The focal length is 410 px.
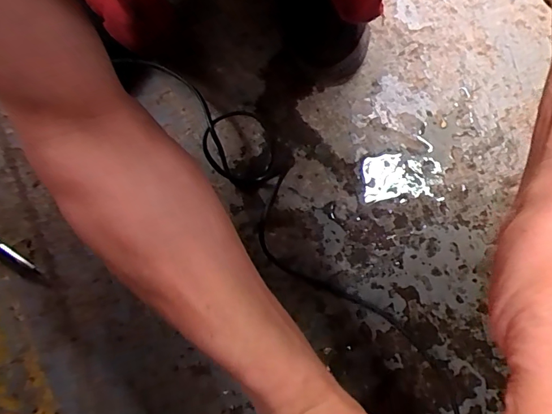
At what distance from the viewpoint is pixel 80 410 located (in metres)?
0.34

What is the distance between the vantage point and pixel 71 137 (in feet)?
0.87

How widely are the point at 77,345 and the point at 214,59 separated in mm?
354

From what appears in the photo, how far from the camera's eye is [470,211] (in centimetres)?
42.5

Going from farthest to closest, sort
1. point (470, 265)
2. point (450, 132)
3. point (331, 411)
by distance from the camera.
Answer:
point (450, 132) > point (470, 265) > point (331, 411)

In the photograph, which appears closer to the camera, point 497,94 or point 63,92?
point 63,92

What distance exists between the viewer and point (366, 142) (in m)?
0.47

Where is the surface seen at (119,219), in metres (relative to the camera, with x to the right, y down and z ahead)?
(-0.098, 0.008, 0.262)

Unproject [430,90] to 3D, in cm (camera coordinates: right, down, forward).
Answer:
(18.7, -14.1, 49.7)

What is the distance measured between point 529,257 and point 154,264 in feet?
0.65

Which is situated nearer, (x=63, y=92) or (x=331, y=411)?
(x=331, y=411)

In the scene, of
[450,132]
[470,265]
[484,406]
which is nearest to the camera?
[484,406]

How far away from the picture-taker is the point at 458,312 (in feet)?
1.25

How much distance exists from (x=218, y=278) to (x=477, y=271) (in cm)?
27.2

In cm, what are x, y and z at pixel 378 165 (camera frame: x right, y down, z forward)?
(11.2, -4.5, 45.1)

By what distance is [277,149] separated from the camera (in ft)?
1.51

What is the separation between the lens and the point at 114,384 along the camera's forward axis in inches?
13.67

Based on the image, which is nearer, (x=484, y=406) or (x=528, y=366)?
(x=528, y=366)

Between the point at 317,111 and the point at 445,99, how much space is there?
0.506 feet

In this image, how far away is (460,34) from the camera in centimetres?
53.7

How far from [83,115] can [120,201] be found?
0.197 feet

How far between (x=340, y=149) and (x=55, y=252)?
312 millimetres

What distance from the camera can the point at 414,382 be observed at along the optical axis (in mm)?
355
